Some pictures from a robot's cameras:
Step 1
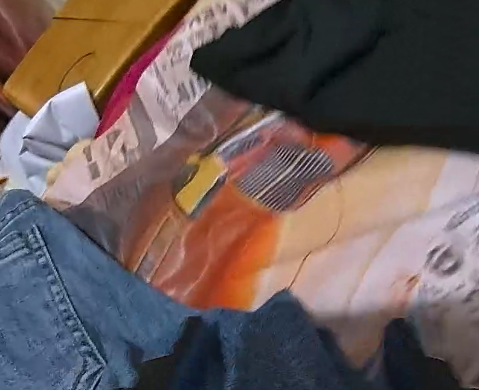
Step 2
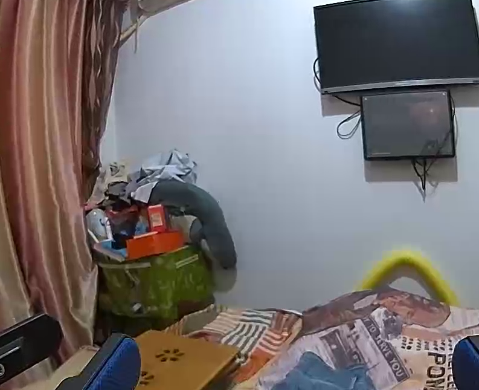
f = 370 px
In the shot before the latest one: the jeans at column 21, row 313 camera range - 16.5 centimeters
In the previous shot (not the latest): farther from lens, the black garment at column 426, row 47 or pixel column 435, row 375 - the black garment at column 426, row 47
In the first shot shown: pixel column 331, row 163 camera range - 21.1 centimeters
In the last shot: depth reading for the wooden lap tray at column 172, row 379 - 80.1 centimeters
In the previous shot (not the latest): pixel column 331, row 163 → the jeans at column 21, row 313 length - 19.1 centimeters
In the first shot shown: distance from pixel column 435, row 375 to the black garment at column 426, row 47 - 19.2 centimeters
